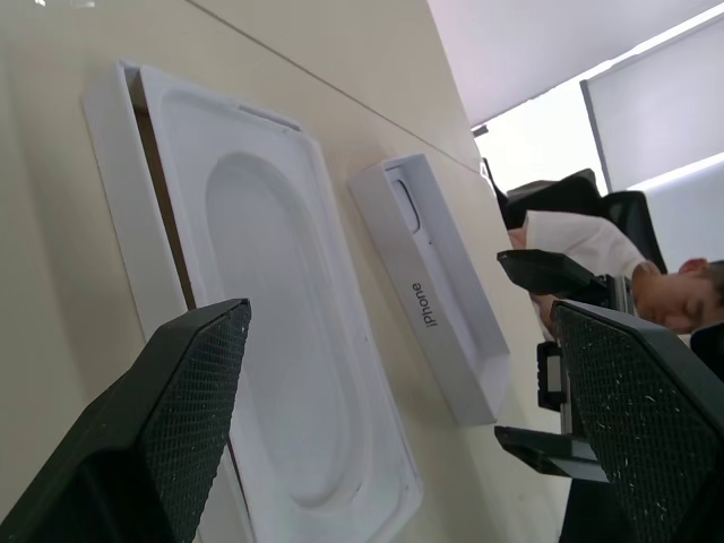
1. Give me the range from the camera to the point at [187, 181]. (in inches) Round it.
About 5 inches.
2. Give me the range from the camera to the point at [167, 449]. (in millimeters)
About 62 millimeters.
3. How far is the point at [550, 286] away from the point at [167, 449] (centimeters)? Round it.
About 22 centimeters.
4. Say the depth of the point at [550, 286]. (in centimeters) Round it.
About 24 centimeters.
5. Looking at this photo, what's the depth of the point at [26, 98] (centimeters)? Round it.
About 12 centimeters.
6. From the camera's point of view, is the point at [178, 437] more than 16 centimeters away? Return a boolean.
False
